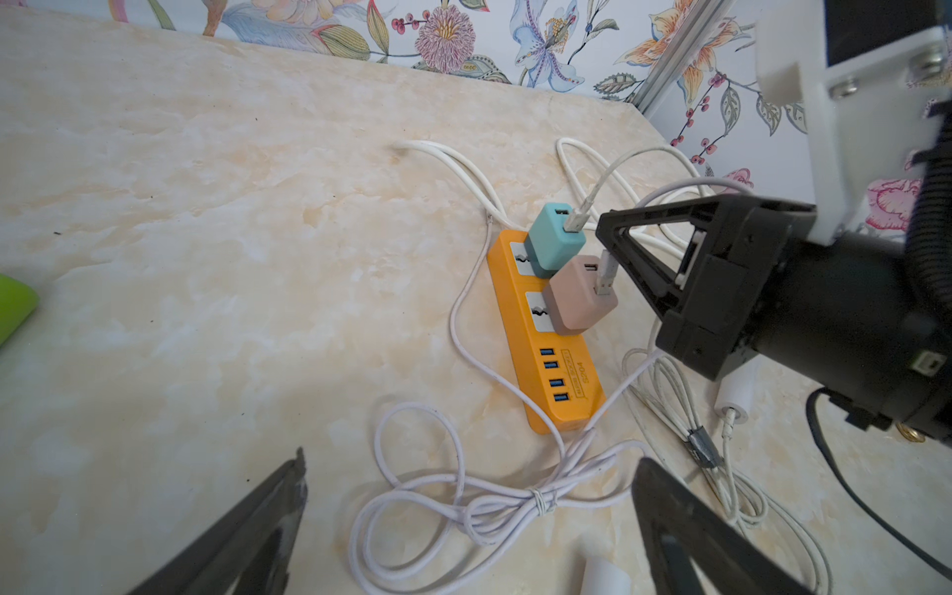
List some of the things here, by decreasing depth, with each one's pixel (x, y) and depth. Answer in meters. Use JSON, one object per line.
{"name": "teal charger", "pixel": [549, 247], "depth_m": 0.259}
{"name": "orange power strip", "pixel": [558, 372], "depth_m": 0.232}
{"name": "white cable", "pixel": [491, 513], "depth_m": 0.203}

